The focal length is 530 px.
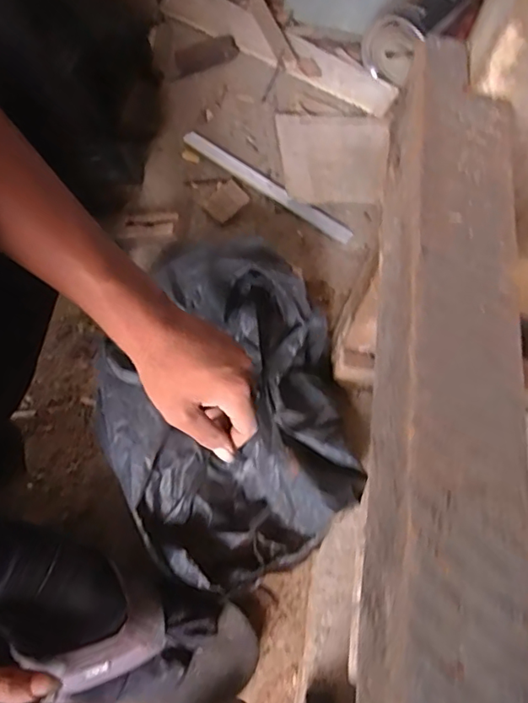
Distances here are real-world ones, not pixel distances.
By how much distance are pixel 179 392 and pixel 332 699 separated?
28.0cm

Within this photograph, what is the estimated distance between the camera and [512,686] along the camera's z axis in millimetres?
144

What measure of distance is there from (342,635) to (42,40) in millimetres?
697

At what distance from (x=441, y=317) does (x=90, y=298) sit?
10.16 inches

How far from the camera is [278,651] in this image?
0.48 m

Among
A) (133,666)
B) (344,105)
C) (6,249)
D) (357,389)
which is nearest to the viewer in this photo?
(6,249)

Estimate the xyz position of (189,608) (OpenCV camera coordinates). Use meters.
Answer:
(-0.064, 0.219, 0.455)

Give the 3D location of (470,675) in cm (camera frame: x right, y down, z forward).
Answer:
(5.6, 8.9, 14.6)

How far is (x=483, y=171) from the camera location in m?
0.21

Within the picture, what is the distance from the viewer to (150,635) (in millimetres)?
426

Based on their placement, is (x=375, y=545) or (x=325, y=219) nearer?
(x=375, y=545)

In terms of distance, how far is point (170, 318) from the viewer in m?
0.39

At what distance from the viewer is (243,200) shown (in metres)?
0.63

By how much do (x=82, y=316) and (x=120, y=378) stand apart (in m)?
0.16

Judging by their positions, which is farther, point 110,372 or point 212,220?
point 212,220

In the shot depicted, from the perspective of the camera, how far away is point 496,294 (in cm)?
18.3

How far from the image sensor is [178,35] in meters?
0.74

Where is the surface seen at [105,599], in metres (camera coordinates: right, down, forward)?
(-0.128, 0.200, 0.428)

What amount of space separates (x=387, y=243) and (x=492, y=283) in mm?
67

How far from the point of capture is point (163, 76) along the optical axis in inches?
27.78

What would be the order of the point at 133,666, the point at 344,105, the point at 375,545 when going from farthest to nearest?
the point at 344,105 > the point at 133,666 > the point at 375,545

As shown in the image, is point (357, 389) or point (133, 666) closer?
point (133, 666)

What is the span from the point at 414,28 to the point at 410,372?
635mm
